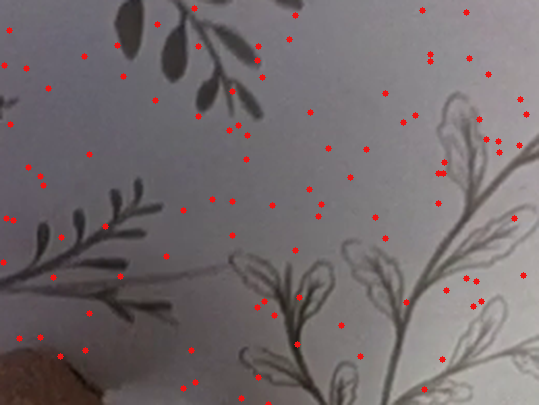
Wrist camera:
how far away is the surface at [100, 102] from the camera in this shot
3.9 in
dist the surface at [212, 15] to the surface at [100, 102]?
0.8 in
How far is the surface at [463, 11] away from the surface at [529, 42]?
0.4 in
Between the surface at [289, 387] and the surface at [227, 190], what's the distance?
1.4 in
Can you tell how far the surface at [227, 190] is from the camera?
4.1 in
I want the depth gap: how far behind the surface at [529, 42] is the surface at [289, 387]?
0.8 in
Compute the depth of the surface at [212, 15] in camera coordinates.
3.7 in
